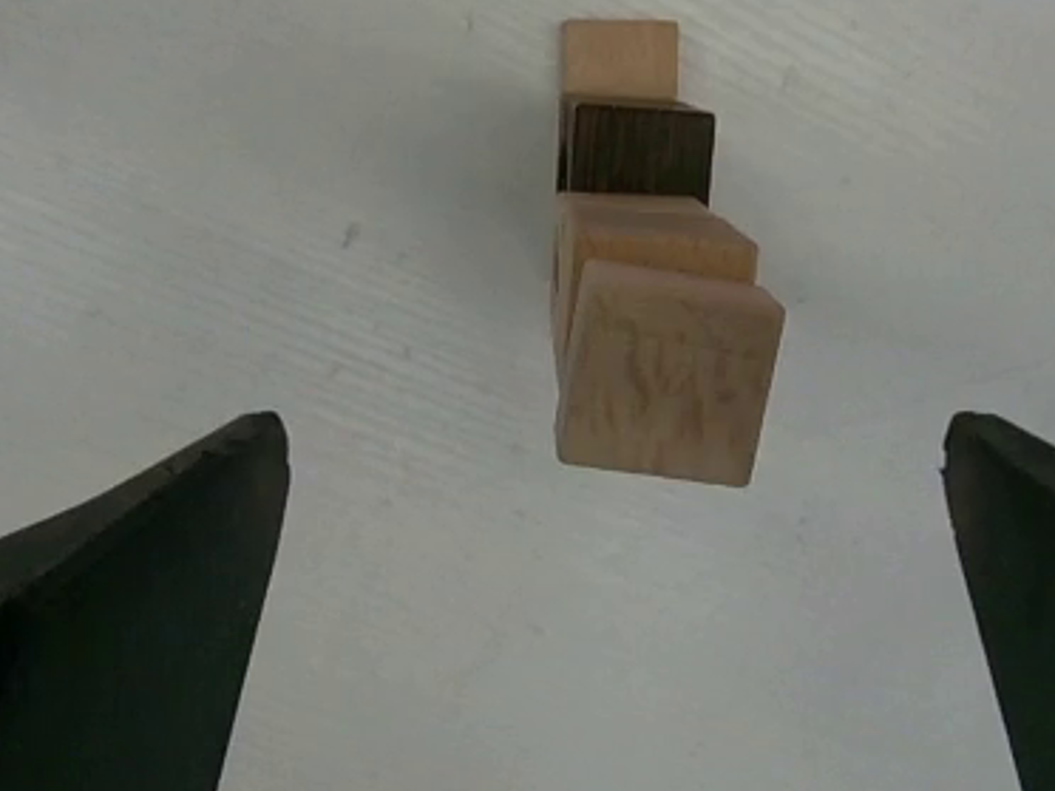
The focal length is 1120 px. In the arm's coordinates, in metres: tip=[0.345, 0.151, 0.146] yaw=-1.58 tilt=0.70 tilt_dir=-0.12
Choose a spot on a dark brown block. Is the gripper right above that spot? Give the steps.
Dark brown block: pixel (622, 146)
Where the gripper would land: (616, 380)
Offset right in the image ≈ 0.007 m
Offset up in the image ≈ 0.029 m
Image right, in the arm's axes = (cos(yaw), sin(yaw)) = (cos(-1.58), sin(-1.58)) = (-0.009, -1.000)
Image up, in the arm's axes = (-sin(yaw), cos(yaw)) = (1.000, -0.009)
Move = offset right × image right + offset up × image up = 0.007 × (-0.009, -1.000) + 0.029 × (1.000, -0.009) = (0.029, -0.007) m
Target = tip + move = (0.345, 0.151) + (0.029, -0.007) = (0.374, 0.144) m
Distance to move = √(0.029² + (-0.007)²) = 0.030 m
Lined up (within 0.02 m)? 0.030 ≥ 0.02, so no
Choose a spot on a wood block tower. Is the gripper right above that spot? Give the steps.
Wood block tower: pixel (665, 327)
Where the gripper would land: (616, 380)
Offset right in the image ≈ 0.007 m
Offset up in the image ≈ 0.008 m
Image right, in the arm's axes = (cos(yaw), sin(yaw)) = (cos(-1.58), sin(-1.58)) = (-0.009, -1.000)
Image up, in the arm's axes = (-sin(yaw), cos(yaw)) = (1.000, -0.009)
Move = offset right × image right + offset up × image up = 0.007 × (-0.009, -1.000) + 0.008 × (1.000, -0.009) = (0.008, -0.007) m
Target = tip + move = (0.345, 0.151) + (0.008, -0.007) = (0.353, 0.144) m
Distance to move = √(0.008² + (-0.007)²) = 0.011 m
Lined up (within 0.02 m)? 0.011 < 0.02, so yes
